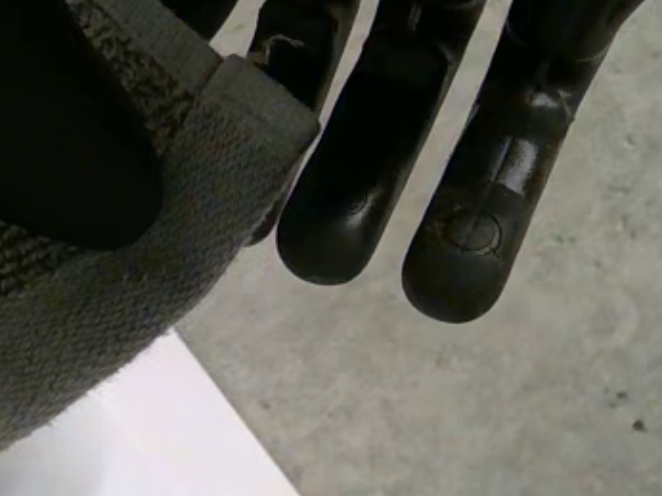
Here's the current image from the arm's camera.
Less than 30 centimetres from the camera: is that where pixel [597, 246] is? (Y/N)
N
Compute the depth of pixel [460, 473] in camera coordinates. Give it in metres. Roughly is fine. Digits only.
0.52
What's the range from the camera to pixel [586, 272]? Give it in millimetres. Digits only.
497
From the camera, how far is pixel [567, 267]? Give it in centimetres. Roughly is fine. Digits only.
50
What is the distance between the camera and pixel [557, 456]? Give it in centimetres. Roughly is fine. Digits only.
51
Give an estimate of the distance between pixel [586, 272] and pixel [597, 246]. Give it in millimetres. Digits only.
18
